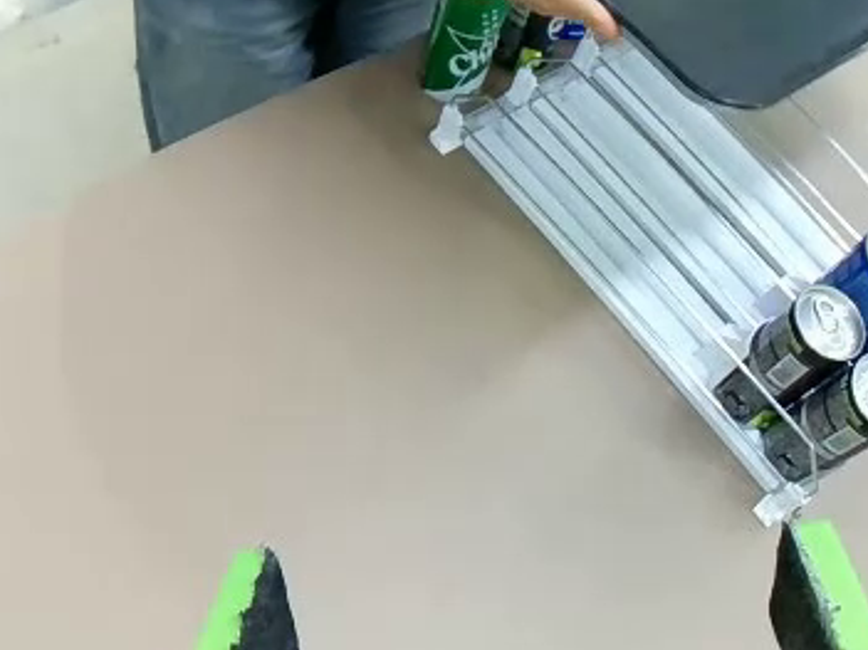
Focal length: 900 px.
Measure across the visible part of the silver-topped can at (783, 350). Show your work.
Actual size ≈ 5.1 cm
Edge pixels: (762, 325), (814, 385)
Apparent size = √((814 − 762)² + (385 − 325)²) = 79 px
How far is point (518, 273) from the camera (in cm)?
63.8
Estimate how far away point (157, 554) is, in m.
0.494
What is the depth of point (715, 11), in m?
0.472
